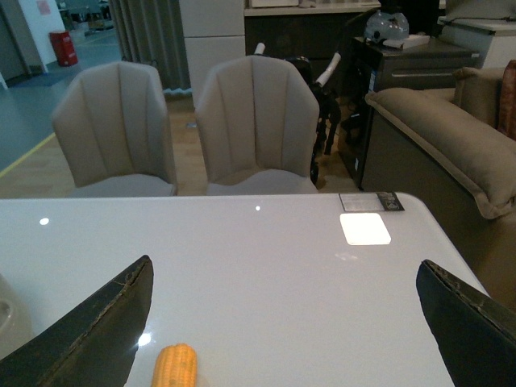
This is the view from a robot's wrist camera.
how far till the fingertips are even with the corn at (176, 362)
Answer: 15.2 centimeters or so.
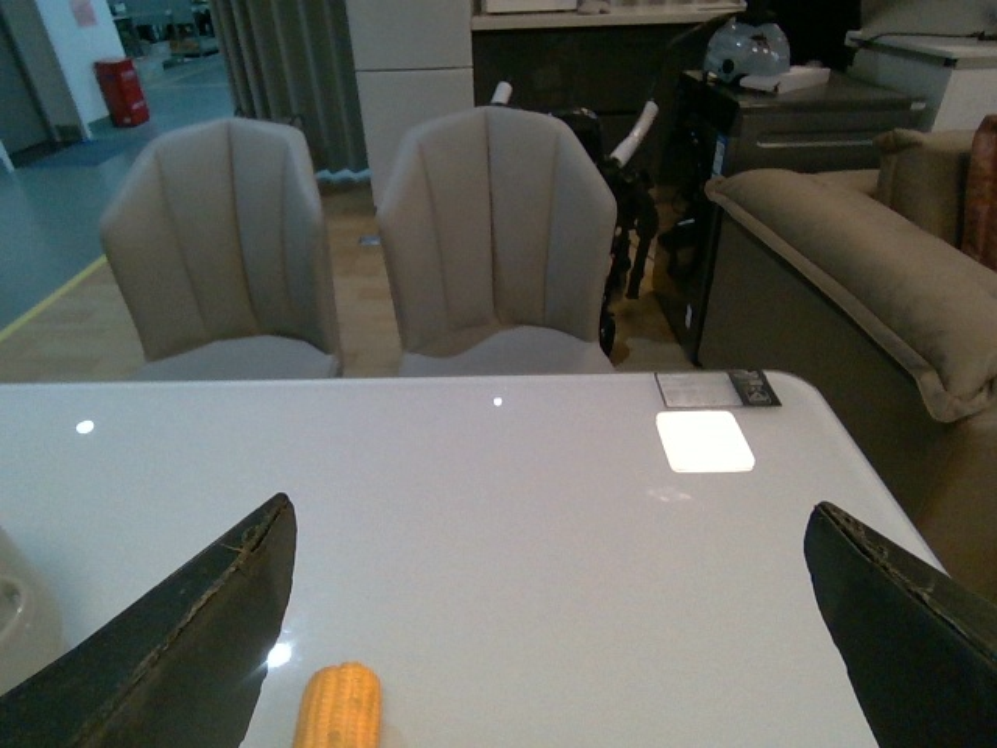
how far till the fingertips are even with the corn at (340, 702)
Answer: 15.1 centimeters or so.
